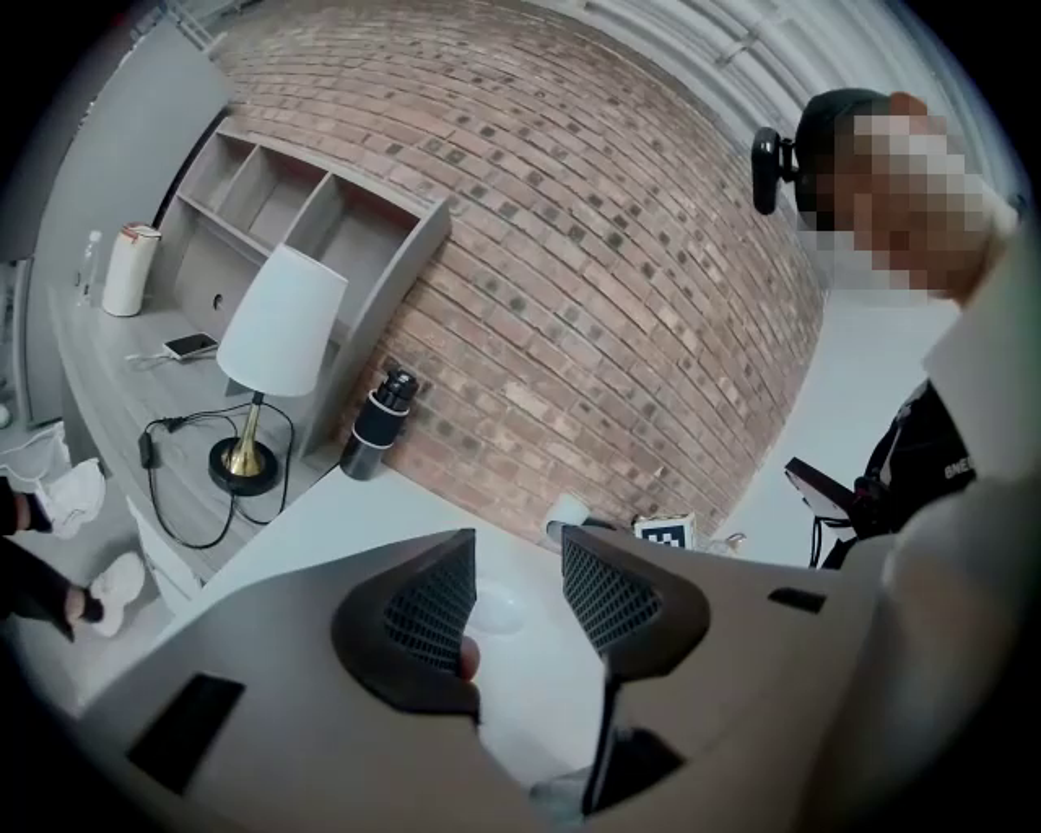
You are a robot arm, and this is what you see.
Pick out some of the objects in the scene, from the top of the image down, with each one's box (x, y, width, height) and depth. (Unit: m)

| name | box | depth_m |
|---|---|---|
| black water bottle | [340, 369, 80, 111] | 0.441 |
| white cylindrical canister | [543, 493, 47, 50] | 0.337 |

